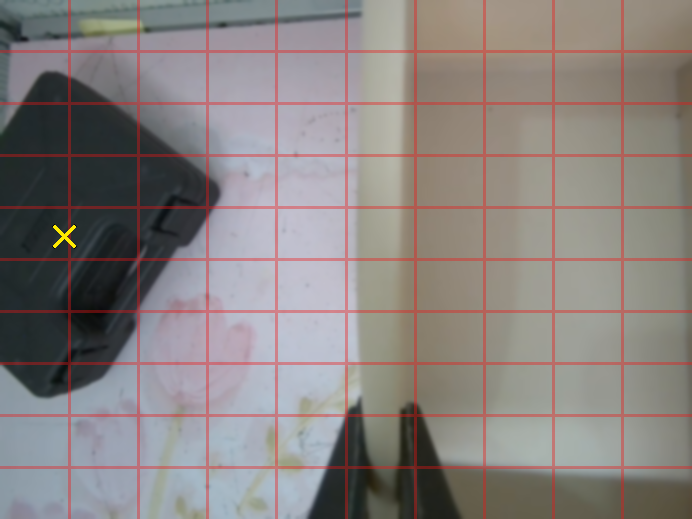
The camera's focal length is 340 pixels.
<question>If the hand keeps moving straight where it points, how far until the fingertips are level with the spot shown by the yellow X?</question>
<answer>20.7 cm</answer>
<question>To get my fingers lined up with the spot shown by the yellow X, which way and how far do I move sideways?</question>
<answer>28.5 cm left</answer>
